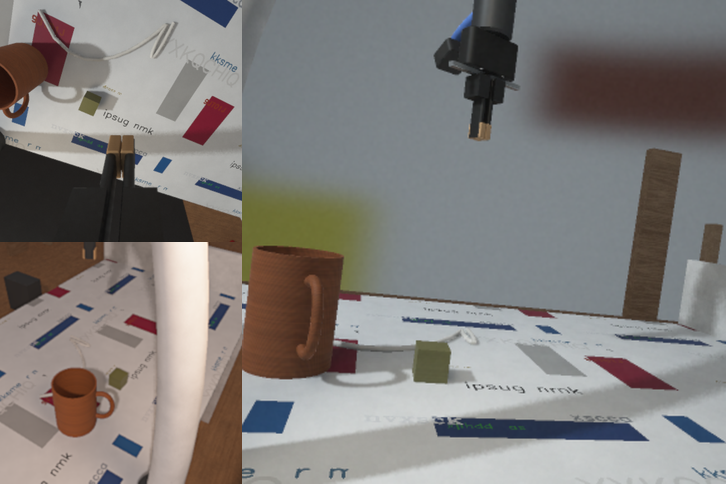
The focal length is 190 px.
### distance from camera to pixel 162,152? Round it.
~48cm

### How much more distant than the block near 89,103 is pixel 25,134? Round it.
~9cm

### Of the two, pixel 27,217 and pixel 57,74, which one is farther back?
pixel 27,217

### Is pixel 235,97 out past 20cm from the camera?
yes

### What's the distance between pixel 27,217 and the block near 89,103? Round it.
~52cm

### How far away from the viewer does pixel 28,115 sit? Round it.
~45cm

